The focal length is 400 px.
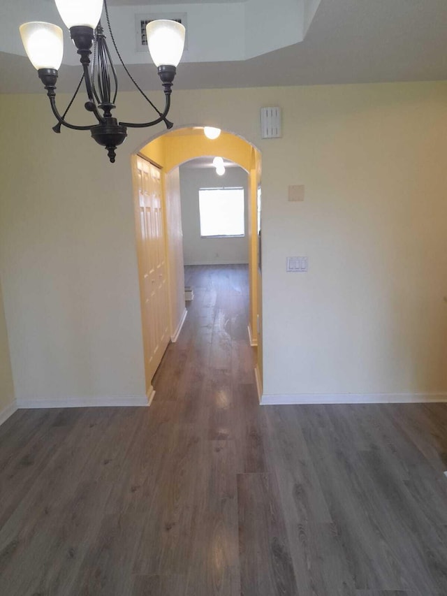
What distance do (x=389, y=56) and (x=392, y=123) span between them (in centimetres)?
63

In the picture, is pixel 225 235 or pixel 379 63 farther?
pixel 225 235

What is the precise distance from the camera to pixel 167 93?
139 cm

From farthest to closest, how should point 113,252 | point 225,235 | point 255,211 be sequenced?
point 225,235 → point 255,211 → point 113,252

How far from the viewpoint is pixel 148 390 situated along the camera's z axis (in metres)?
3.36

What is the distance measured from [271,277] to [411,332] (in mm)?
1167

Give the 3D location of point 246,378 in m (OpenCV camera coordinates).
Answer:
(0.22, 0.75, 3.76)

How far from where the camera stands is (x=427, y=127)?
2816 mm

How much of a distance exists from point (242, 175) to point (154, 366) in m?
7.78

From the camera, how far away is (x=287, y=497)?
7.18 ft

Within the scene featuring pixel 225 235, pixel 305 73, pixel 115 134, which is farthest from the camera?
pixel 225 235

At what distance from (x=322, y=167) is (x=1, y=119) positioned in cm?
230

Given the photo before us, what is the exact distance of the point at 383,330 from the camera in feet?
10.2

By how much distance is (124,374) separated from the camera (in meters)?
3.24

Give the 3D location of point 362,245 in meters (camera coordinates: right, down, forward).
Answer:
(1.03, -0.39, 2.98)

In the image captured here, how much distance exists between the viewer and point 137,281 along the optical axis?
10.1 ft

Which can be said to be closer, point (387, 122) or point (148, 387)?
point (387, 122)

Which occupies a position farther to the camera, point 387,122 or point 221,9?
point 387,122

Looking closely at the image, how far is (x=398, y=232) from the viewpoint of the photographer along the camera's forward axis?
9.70ft

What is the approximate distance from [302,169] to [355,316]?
117 cm

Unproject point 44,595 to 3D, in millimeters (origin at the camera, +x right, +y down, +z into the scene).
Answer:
(-737, 1224, 1659)

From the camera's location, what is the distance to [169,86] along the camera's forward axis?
138cm

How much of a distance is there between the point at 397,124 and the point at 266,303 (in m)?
1.56
